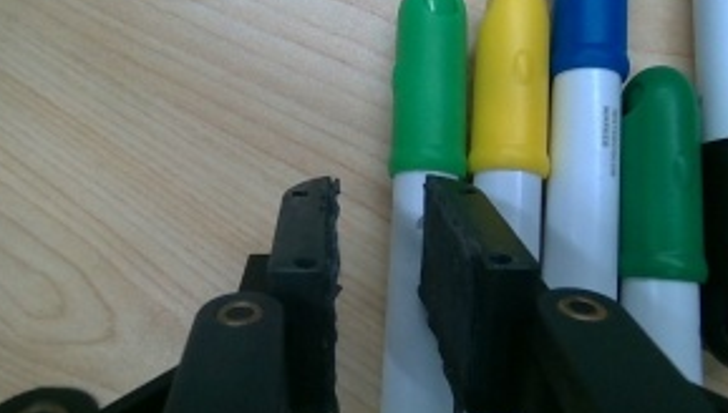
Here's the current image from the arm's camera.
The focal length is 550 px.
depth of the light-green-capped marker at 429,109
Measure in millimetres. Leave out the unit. 120
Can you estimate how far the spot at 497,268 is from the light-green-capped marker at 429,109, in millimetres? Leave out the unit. 56
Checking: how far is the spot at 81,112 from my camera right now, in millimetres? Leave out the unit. 135
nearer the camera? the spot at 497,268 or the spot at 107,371 spot at 497,268
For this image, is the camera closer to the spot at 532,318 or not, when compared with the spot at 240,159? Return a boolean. True
